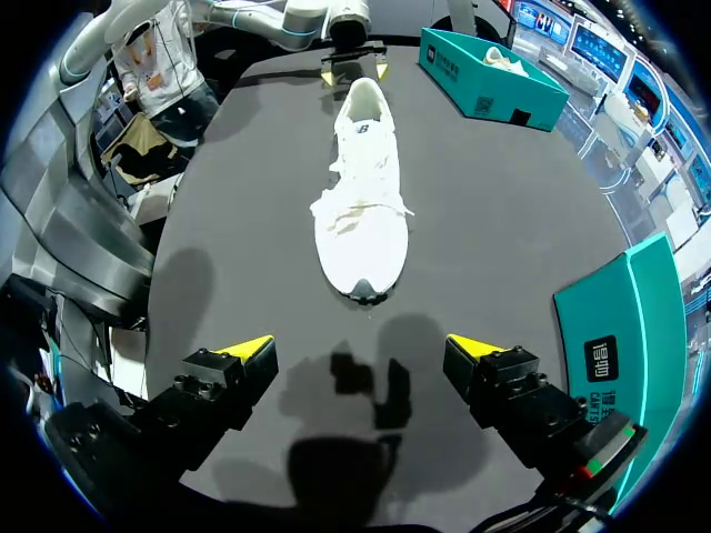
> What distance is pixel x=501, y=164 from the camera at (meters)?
0.351 meters
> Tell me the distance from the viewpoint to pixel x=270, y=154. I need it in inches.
14.7 inches
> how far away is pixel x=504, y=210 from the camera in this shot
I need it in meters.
0.308 meters
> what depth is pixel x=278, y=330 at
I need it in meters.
0.249 meters
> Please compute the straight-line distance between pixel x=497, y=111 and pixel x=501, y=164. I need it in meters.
0.168 meters
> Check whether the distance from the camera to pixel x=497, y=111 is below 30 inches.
Yes
